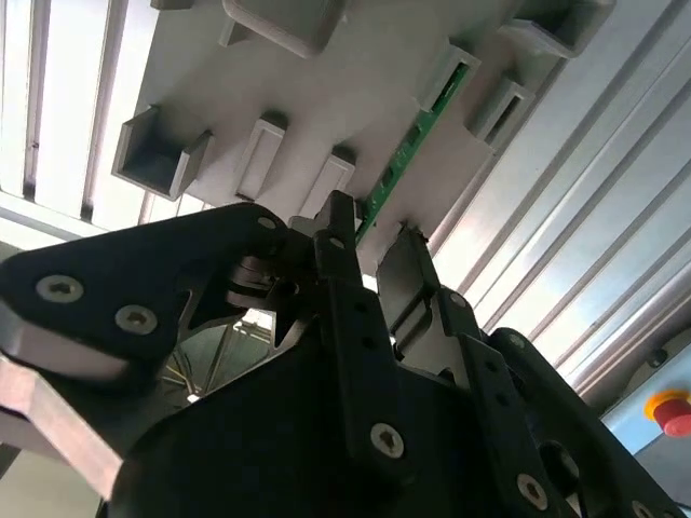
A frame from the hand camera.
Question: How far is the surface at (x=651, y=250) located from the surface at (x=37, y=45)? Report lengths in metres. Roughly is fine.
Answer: 0.43m or so.

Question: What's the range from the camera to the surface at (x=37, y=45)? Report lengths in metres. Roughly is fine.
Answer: About 0.25m.

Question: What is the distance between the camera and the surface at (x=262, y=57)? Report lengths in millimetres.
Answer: Approximately 241mm.

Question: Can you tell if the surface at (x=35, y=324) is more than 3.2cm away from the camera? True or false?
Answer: True

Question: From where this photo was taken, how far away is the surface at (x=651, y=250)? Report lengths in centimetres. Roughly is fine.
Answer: Roughly 31cm from the viewpoint.

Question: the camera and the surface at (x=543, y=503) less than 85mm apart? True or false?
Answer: True

